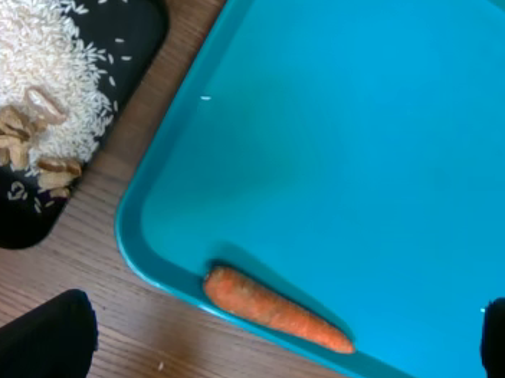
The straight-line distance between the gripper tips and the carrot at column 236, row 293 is 0.23 meters.
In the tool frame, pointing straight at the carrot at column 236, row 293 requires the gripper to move down.
